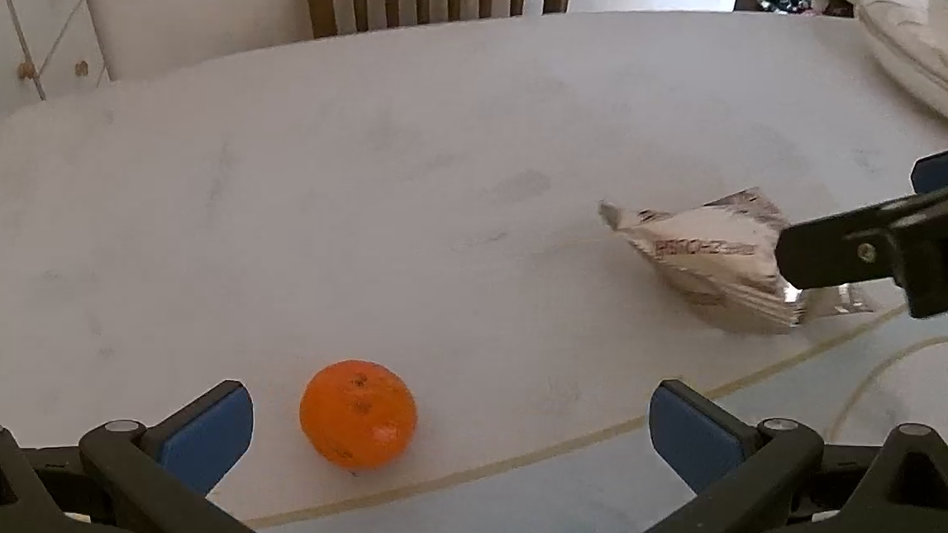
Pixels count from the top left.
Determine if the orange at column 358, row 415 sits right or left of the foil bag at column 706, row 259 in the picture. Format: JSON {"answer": "left"}
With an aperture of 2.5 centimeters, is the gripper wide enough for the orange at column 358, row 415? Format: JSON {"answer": false}
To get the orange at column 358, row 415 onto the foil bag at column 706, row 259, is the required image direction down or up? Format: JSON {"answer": "up"}
